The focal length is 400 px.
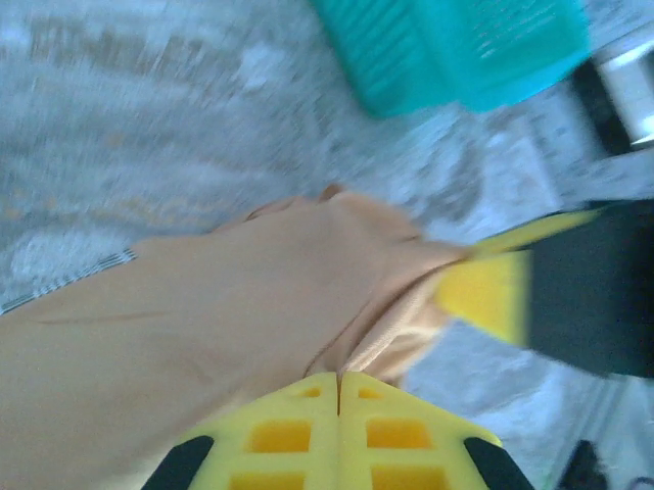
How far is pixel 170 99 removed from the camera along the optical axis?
0.800ft

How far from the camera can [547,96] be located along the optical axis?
0.532 metres

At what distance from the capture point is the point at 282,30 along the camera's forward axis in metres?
0.304

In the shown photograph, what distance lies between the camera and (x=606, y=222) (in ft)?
0.428

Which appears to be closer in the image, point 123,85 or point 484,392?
point 123,85

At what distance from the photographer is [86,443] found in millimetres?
181

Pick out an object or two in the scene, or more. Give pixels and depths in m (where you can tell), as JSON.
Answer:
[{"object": "t-shirt", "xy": [204, 316], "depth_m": 0.216}, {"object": "basket", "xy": [460, 51]}]

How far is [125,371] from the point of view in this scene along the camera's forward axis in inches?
7.70

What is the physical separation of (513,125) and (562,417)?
1.138 feet

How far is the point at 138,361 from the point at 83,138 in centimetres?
12.2

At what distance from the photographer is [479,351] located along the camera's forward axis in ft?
1.241

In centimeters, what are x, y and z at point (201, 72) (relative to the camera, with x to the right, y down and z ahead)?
(-8.5, -11.2, 25.9)

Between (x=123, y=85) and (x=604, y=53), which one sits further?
(x=123, y=85)

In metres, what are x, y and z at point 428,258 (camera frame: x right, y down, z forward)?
(0.042, 0.006, 0.175)

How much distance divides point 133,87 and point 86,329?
139 millimetres

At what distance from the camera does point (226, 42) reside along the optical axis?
0.274 metres

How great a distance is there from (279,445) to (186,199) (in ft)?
0.640

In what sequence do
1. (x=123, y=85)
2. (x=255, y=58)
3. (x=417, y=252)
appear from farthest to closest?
(x=255, y=58) > (x=123, y=85) > (x=417, y=252)
